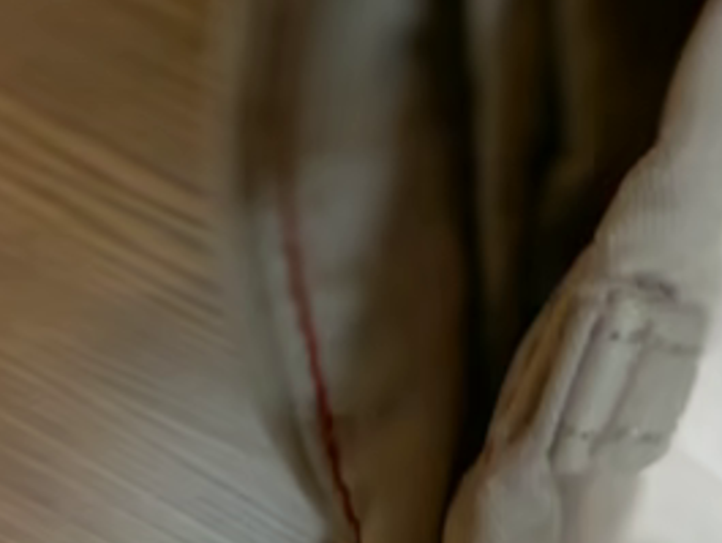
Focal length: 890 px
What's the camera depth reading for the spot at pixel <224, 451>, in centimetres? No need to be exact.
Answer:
It's 27 centimetres away.
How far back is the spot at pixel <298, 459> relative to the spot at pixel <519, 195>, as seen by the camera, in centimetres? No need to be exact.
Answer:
It's 4 centimetres deeper.
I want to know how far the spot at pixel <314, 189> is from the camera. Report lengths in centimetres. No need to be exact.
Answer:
Around 24 centimetres.
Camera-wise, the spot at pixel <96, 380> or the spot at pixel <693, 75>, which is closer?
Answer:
The spot at pixel <693, 75> is closest.
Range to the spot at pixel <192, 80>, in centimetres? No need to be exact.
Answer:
Somewhere near 24 centimetres.
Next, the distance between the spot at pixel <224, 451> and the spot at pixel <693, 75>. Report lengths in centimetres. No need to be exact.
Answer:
Roughly 17 centimetres in a straight line.
